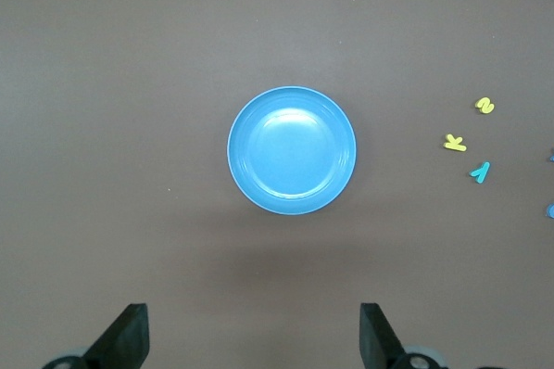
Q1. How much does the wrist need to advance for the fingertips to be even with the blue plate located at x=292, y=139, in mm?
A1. 411

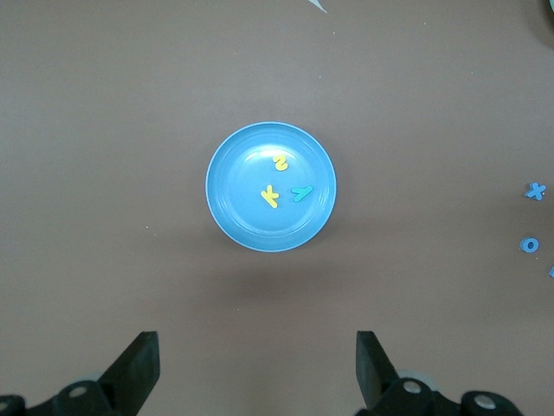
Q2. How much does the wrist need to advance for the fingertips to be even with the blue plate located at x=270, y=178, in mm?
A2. 367

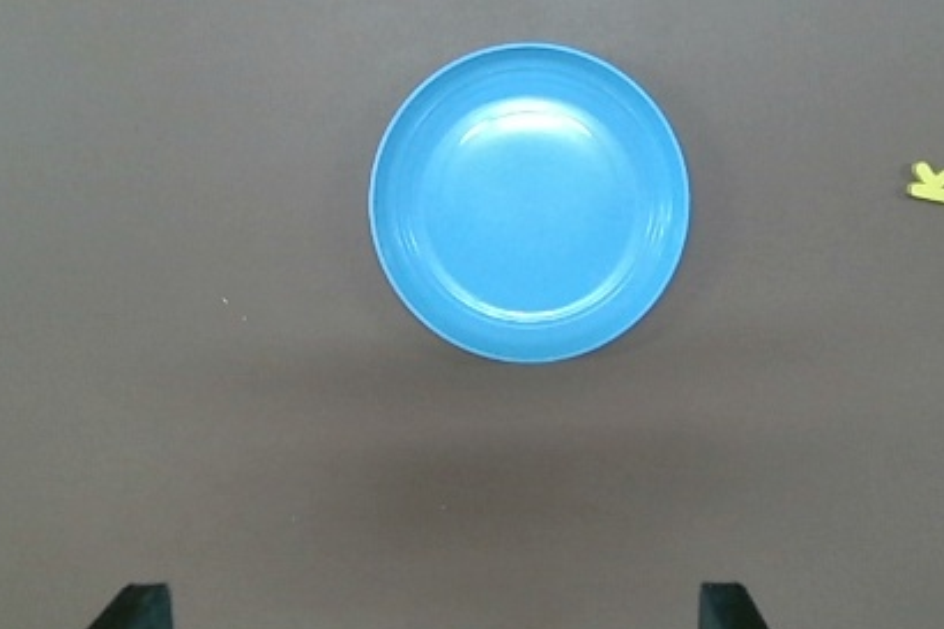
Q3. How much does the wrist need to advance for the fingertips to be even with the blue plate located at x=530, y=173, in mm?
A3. 410

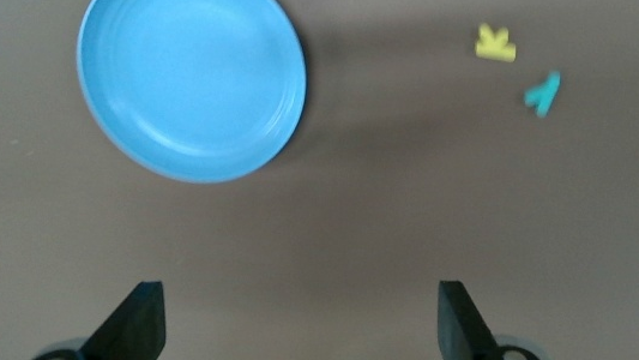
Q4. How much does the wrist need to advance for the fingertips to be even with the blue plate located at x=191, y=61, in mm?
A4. 252

